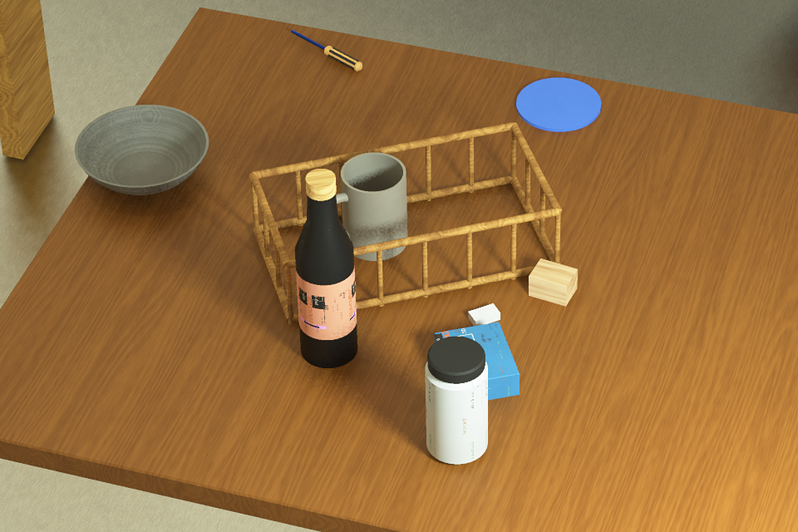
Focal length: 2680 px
- distance camera to the bottle at pixel (325, 278): 2.72 m.
- distance camera to the block at pixel (553, 282): 2.85 m.
- distance camera to the bowl at pixel (141, 149): 3.08 m.
- distance camera to the mug at pixel (374, 201): 2.87 m.
- distance camera to the spot at pixel (485, 332): 2.79 m.
- distance camera to the spot at pixel (320, 97): 3.15 m.
- the spot at pixel (586, 88) distance from lens: 3.15 m.
- camera depth of the spot at pixel (114, 103): 4.68 m.
